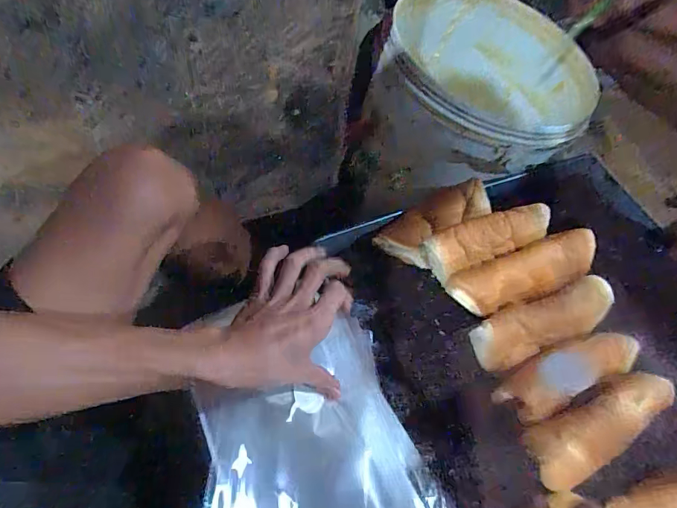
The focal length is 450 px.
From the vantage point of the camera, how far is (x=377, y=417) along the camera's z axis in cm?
42.4

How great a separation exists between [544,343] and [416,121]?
29.9 centimetres

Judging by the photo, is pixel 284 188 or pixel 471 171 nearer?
pixel 471 171

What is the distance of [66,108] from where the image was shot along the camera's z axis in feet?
1.503

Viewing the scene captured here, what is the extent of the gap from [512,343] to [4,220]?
2.050ft

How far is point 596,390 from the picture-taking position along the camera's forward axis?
16.95 inches

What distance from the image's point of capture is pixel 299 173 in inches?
25.00

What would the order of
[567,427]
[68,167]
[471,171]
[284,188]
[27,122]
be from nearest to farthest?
[567,427] < [27,122] < [68,167] < [471,171] < [284,188]

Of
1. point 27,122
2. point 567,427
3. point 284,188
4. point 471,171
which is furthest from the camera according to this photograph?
point 284,188

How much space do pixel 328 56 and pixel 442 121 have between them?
160 mm

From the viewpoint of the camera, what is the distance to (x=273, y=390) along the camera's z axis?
420 mm

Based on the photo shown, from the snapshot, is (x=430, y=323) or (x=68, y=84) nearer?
(x=68, y=84)

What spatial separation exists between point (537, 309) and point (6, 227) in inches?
25.49

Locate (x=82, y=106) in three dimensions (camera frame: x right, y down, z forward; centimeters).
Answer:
(-26.8, -15.3, 46.1)

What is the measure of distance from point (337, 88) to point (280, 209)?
0.209 m

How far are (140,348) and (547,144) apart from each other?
51.3 cm

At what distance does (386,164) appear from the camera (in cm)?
61.4

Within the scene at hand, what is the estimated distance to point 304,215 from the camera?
0.680 meters

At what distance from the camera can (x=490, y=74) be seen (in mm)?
748

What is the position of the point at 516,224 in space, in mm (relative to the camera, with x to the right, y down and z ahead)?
(198, -32, 511)

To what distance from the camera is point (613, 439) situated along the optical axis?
0.424m

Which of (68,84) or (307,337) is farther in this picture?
(68,84)

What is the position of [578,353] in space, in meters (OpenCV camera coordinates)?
(0.234, 0.098, 0.444)
